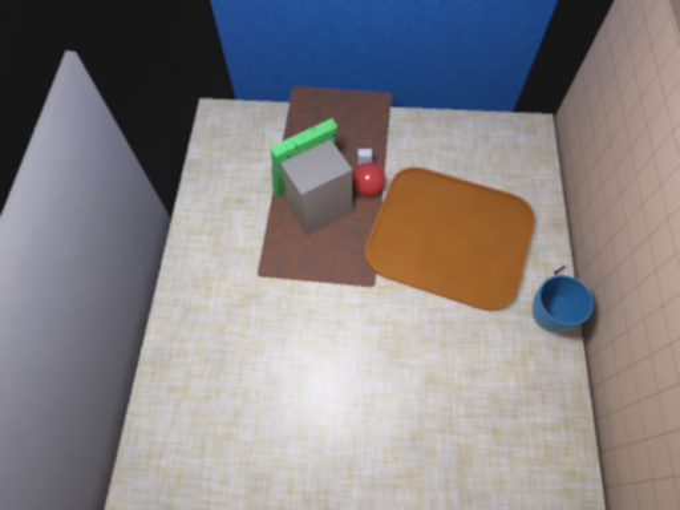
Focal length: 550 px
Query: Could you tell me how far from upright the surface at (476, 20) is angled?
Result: roughly 0°
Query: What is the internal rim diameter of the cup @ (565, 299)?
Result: roughly 8.4 cm
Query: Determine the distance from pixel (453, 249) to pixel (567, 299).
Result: roughly 22.1 cm
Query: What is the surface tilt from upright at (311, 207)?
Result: roughly 0°
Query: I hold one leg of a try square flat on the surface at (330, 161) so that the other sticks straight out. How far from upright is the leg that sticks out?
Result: roughly 0°
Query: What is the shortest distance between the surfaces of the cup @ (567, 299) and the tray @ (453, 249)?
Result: roughly 3.0 cm
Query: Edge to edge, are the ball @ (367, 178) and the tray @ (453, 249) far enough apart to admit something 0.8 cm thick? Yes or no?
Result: yes
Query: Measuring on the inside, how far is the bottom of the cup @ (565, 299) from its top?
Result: roughly 6.2 cm
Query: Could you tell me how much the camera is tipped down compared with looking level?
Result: roughly 64°
